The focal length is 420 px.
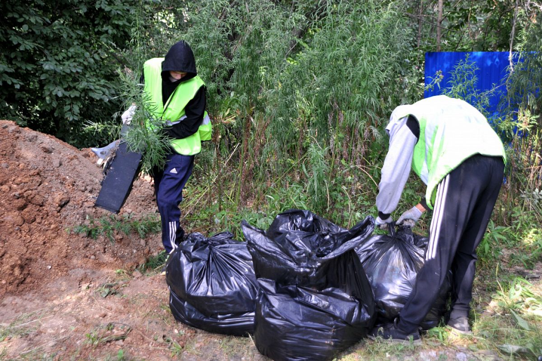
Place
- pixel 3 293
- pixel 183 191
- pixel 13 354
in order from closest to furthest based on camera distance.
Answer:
pixel 13 354
pixel 3 293
pixel 183 191

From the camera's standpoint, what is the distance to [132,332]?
8.68 ft

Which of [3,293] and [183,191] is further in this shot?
[183,191]

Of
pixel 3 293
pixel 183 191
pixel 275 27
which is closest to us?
pixel 3 293

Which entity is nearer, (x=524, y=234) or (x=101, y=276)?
(x=101, y=276)

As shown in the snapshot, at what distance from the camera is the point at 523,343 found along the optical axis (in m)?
2.54

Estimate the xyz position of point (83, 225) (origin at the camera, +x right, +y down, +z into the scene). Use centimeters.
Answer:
(-162, 39, 368)

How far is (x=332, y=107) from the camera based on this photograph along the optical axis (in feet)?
11.8

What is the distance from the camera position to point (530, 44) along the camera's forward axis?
161 inches

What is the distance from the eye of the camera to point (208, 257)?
2789 millimetres

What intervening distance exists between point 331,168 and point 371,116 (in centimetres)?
54

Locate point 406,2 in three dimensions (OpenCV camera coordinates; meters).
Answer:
(1.99, -2.60, 6.23)

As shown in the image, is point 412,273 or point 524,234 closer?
point 412,273

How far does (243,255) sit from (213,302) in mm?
363

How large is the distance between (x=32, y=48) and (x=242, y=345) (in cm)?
491

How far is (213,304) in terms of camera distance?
2629 millimetres

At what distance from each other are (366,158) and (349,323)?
175 cm

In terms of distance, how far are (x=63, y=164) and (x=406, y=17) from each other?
3.71 meters

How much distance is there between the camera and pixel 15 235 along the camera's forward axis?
131 inches

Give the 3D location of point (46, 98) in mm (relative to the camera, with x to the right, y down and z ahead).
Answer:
(-2985, -1091, 5648)

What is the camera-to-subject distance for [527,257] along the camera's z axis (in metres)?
3.66

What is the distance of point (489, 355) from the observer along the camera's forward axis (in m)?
2.43

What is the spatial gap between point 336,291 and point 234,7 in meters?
2.97
